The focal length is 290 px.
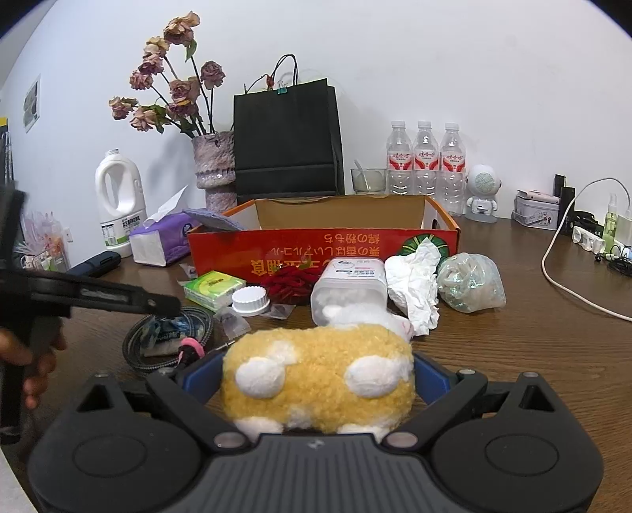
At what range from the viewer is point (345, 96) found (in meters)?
0.63

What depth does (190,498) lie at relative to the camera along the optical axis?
3.6cm

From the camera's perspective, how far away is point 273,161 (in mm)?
642

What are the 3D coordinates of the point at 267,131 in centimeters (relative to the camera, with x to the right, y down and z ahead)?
(-11.8, -35.9, 61.9)

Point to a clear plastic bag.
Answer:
[470,284]

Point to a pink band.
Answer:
(190, 347)

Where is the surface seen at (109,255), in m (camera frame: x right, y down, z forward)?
(-0.414, -0.057, 0.477)

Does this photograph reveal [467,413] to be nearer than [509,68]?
Yes

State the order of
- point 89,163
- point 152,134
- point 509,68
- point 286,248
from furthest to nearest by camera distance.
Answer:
point 89,163, point 152,134, point 509,68, point 286,248

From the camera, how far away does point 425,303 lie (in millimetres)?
240

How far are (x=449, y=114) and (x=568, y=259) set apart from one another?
432mm

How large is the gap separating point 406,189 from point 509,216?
0.29 metres

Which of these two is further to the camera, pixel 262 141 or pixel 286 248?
pixel 262 141

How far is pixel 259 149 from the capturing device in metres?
0.64

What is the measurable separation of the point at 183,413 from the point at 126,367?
22.4cm

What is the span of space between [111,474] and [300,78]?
2.715ft

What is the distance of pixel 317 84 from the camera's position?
53.7 centimetres

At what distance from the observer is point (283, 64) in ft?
2.02

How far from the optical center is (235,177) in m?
0.68
